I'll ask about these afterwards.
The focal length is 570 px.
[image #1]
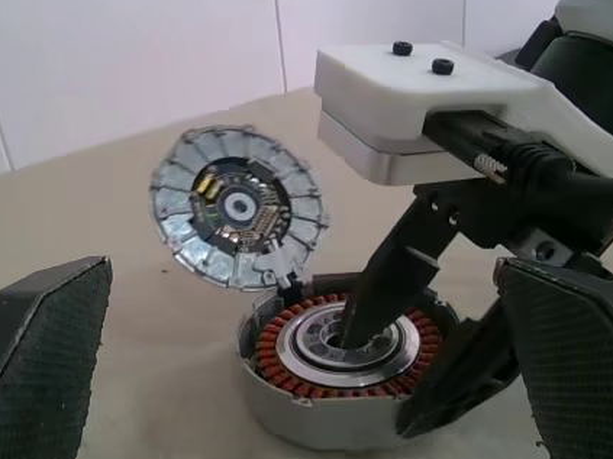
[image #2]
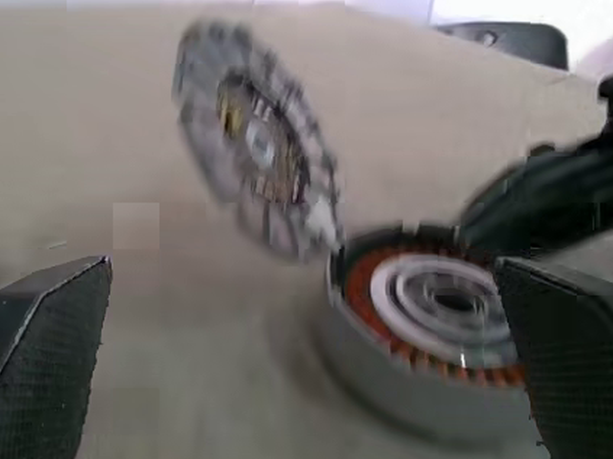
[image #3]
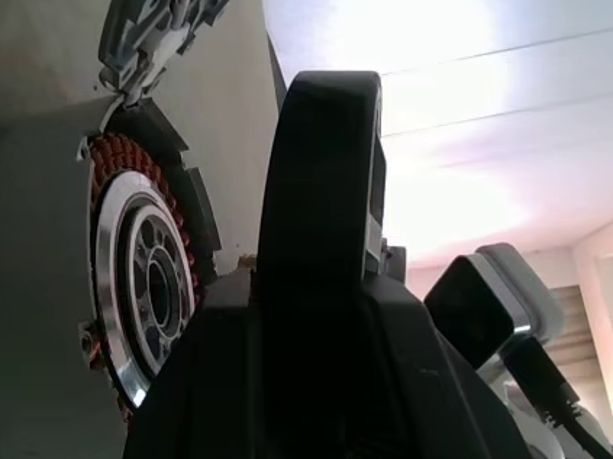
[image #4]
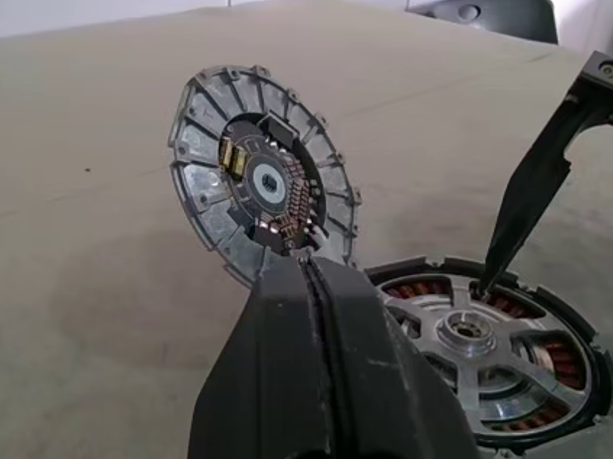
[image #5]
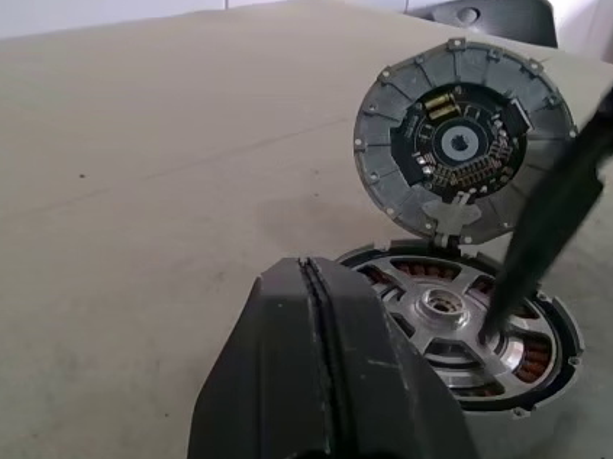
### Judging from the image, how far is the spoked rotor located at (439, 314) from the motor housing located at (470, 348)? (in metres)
0.014m

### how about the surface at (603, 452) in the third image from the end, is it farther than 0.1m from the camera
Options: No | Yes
Yes

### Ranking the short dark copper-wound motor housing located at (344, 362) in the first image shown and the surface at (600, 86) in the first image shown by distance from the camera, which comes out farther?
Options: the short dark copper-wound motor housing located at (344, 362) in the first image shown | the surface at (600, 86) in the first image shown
the short dark copper-wound motor housing located at (344, 362) in the first image shown

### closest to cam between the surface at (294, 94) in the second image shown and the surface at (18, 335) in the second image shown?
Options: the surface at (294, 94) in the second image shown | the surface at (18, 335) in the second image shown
the surface at (18, 335) in the second image shown

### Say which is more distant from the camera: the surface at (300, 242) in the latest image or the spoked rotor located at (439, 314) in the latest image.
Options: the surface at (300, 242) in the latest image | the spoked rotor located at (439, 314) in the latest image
the surface at (300, 242) in the latest image

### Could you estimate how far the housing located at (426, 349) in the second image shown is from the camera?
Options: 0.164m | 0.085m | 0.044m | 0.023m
0.164m

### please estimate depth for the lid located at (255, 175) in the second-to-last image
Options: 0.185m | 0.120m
0.185m

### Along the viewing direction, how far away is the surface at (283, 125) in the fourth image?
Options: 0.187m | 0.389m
0.187m

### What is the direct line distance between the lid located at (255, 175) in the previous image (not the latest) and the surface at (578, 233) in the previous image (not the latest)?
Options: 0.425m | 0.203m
0.203m

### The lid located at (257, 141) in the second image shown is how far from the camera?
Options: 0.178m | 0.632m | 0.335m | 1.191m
0.178m

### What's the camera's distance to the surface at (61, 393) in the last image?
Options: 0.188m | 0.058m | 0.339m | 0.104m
0.188m

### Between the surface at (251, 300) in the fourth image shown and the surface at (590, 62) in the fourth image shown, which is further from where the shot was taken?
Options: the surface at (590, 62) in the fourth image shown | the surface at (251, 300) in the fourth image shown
the surface at (590, 62) in the fourth image shown

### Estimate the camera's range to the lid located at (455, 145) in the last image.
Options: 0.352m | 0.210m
0.210m

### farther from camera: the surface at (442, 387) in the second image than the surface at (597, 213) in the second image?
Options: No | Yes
No

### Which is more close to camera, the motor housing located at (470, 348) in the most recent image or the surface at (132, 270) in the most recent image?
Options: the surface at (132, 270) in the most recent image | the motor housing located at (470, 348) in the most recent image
the motor housing located at (470, 348) in the most recent image

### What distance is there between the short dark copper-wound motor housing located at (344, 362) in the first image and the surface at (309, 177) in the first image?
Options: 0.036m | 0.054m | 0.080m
0.080m

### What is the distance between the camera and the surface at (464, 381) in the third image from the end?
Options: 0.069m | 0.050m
0.069m

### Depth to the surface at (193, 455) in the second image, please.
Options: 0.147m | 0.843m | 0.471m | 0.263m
0.147m

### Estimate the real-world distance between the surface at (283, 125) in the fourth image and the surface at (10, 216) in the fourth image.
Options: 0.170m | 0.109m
0.170m

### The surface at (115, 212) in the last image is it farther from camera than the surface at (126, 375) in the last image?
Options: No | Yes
Yes

